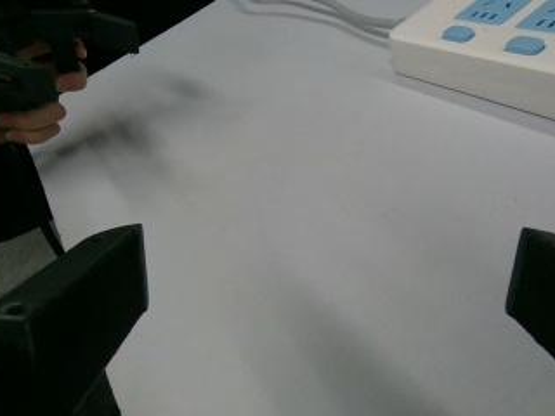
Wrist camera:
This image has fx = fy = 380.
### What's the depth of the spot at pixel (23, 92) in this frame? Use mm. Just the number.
240

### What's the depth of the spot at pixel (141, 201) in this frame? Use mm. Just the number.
287

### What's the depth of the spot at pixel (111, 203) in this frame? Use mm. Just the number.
301

